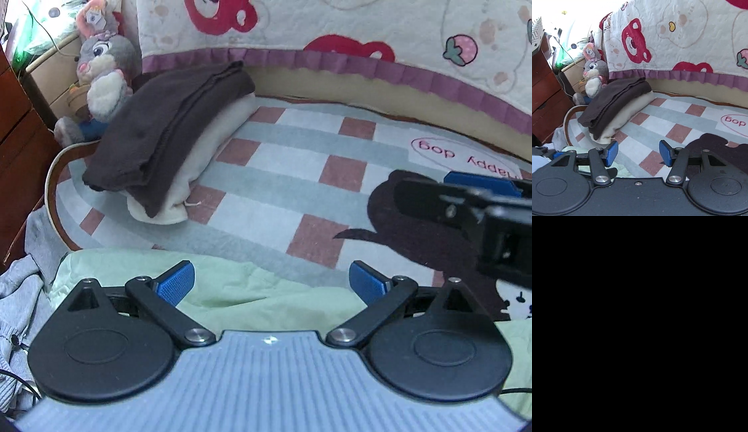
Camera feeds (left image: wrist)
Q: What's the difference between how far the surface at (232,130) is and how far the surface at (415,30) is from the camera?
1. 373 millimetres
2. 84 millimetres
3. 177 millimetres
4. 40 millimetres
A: 3. 177 millimetres
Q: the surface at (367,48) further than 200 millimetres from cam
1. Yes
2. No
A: 1. Yes
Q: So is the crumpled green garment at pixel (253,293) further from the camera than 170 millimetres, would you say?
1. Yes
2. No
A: 1. Yes
